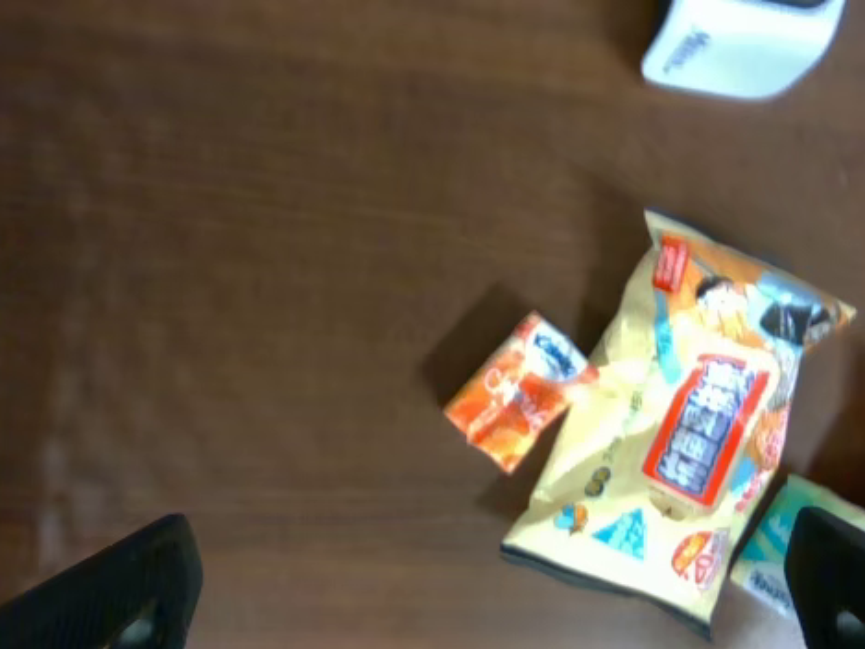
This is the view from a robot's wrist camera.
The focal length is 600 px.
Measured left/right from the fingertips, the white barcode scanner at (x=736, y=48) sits 0.126 meters to the right.
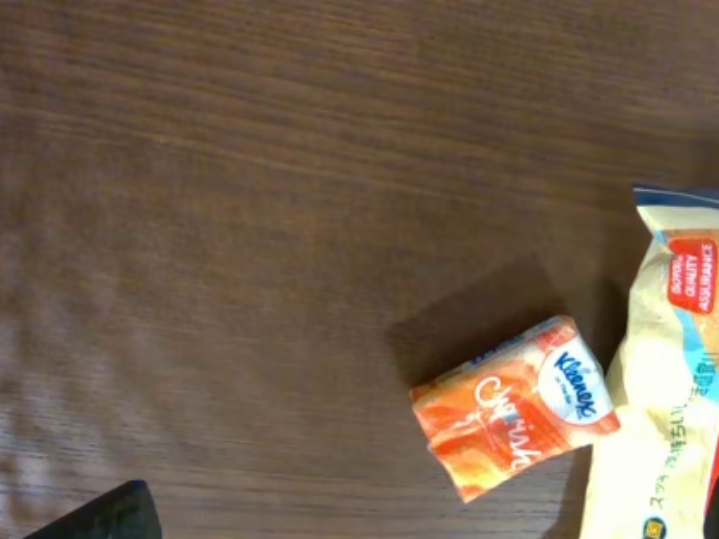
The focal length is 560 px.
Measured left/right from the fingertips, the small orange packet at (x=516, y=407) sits 0.033 meters to the right.
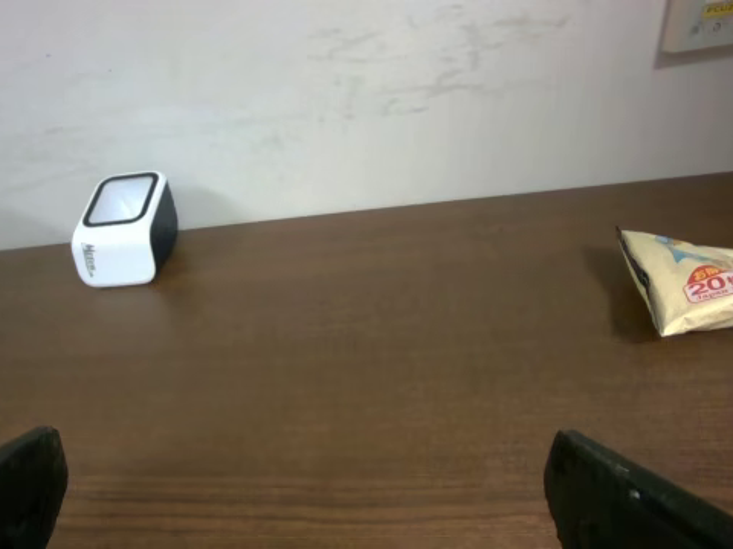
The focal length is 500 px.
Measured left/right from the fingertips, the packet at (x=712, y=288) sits 0.273 meters to the right.
